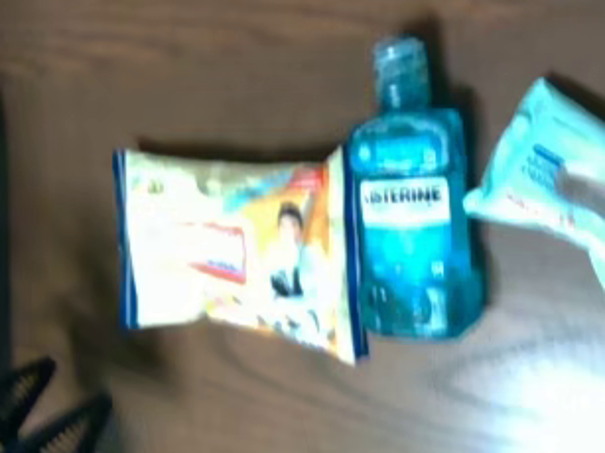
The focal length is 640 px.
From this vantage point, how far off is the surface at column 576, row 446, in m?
That's 0.355m.

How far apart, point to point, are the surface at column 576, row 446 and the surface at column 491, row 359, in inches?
Close to 2.8in.

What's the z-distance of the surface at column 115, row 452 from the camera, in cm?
It's about 61.3cm away.

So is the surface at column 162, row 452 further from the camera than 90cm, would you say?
no

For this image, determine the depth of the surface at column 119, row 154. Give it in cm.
Maybe 52.3cm.

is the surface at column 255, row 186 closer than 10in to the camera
no

